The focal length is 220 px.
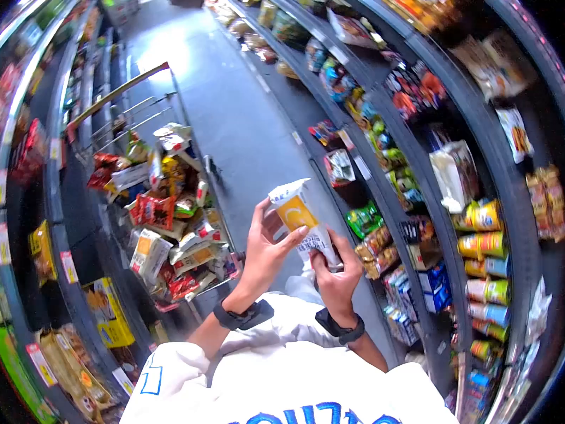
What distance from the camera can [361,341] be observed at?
0.32 m

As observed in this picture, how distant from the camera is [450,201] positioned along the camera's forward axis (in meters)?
0.56

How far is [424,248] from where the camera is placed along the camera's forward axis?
29.47 inches

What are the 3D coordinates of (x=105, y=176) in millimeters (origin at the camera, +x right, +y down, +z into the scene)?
(-622, -130, 566)

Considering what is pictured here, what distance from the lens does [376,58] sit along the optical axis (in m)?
0.68

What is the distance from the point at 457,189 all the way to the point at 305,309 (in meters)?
0.60

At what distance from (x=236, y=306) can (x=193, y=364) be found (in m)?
0.14

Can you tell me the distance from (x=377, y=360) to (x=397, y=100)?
31.16 inches

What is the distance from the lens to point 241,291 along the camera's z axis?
11.00 inches

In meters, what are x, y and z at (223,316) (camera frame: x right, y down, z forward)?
(-0.086, 0.155, 0.287)

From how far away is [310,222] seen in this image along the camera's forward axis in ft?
0.97

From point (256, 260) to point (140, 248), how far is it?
1.565 feet

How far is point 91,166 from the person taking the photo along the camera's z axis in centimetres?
54.9

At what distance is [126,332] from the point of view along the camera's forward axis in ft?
1.79

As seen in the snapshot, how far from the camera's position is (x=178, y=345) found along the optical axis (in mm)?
267

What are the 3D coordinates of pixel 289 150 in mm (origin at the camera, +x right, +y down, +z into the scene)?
(48, -394, 1365)

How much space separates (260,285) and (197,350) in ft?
0.55
